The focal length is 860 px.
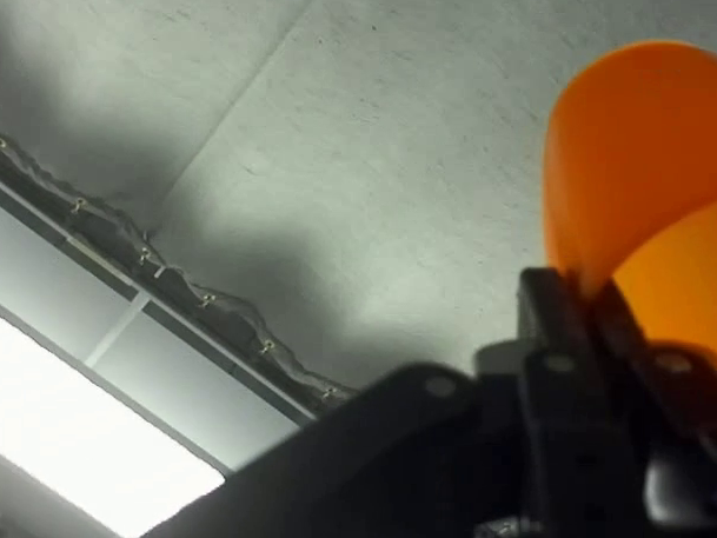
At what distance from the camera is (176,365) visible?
1643 mm

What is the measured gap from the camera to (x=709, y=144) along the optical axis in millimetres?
148

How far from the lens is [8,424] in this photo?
146.8cm

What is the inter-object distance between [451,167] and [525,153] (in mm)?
118

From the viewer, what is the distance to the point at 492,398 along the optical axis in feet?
0.42

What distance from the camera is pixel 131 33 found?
1384 millimetres

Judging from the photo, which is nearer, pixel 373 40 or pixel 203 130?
pixel 373 40

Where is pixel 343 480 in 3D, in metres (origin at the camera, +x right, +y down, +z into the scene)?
(-0.002, 0.025, 0.103)

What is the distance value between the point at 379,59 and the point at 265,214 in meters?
0.37

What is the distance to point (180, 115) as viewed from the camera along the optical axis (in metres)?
1.43

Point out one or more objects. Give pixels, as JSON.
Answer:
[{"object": "cup", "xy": [691, 128]}]

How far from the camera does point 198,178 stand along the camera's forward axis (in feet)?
4.89

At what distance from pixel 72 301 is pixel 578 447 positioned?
1.69m

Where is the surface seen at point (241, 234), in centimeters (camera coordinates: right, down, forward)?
(-20.2, -6.1, 152.0)

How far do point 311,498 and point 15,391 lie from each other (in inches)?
58.98

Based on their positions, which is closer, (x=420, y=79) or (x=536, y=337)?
(x=536, y=337)

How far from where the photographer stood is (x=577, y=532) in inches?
3.42

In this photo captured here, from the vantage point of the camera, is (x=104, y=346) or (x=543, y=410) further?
(x=104, y=346)
